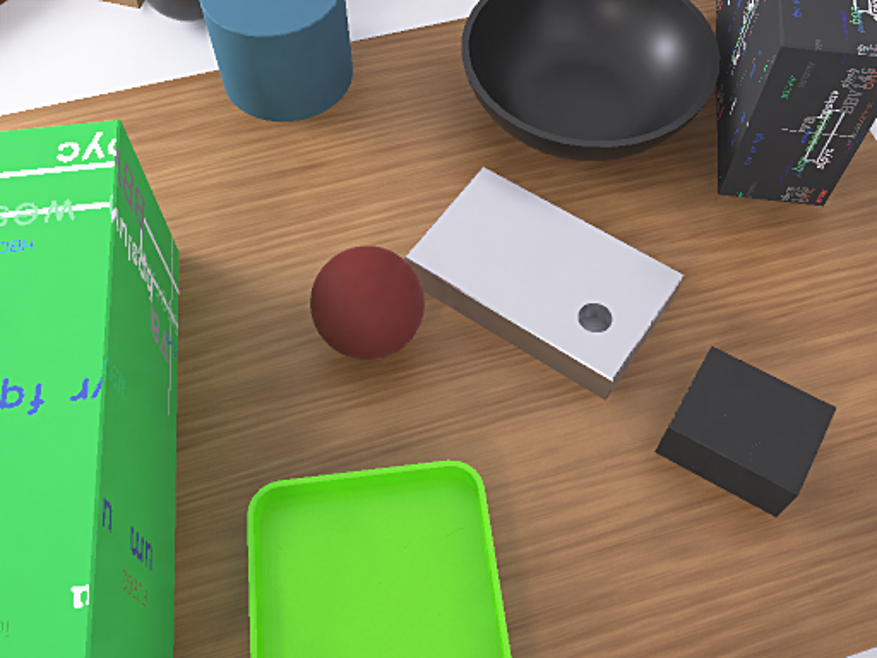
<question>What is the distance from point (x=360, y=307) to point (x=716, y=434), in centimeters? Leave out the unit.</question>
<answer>12</answer>
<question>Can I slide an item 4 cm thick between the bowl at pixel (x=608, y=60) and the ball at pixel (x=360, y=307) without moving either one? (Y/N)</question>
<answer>Y</answer>
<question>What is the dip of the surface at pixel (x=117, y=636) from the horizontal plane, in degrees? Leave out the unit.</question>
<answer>90</answer>
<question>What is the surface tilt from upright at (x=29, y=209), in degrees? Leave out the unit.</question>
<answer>90</answer>
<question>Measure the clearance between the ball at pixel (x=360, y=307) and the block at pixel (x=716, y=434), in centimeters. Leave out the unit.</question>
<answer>9</answer>
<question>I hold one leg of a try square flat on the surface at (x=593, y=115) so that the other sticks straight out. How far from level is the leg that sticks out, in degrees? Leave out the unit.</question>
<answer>90</answer>
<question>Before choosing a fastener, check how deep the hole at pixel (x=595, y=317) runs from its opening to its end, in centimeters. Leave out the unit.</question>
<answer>1</answer>
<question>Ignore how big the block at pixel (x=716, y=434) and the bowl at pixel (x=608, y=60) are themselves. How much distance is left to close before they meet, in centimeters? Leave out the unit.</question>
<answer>8</answer>
